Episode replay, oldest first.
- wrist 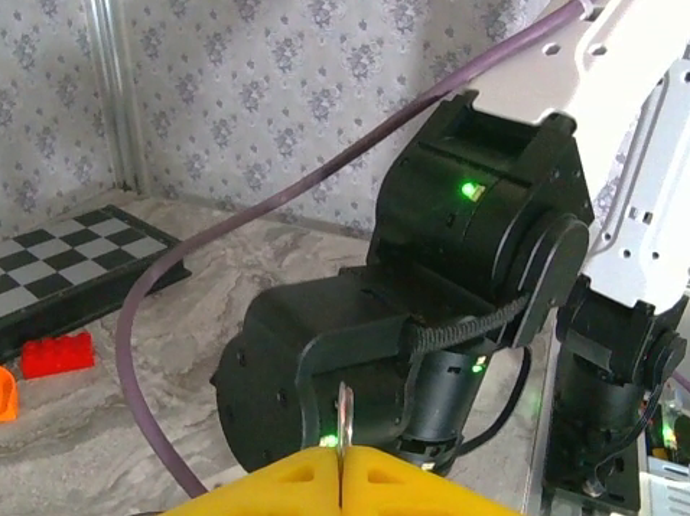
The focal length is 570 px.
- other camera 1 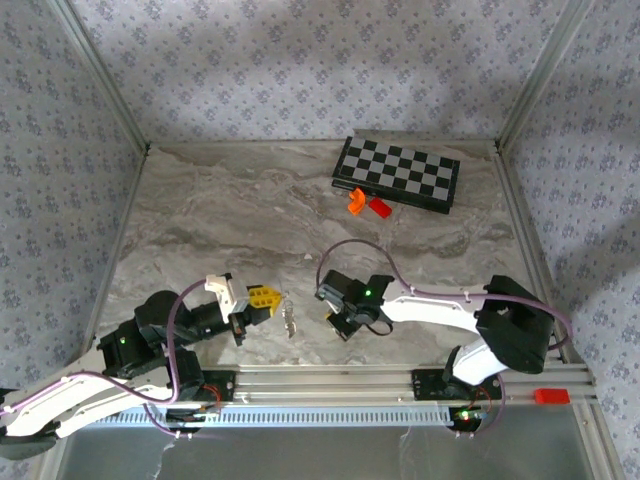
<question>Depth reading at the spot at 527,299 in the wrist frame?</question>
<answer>0.220 m</answer>
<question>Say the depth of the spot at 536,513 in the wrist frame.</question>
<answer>0.425 m</answer>
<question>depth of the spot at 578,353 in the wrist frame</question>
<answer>0.454 m</answer>
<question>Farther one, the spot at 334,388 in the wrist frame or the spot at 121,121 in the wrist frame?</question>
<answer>the spot at 121,121 in the wrist frame</answer>
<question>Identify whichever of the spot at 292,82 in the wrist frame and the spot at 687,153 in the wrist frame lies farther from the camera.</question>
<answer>the spot at 292,82 in the wrist frame</answer>
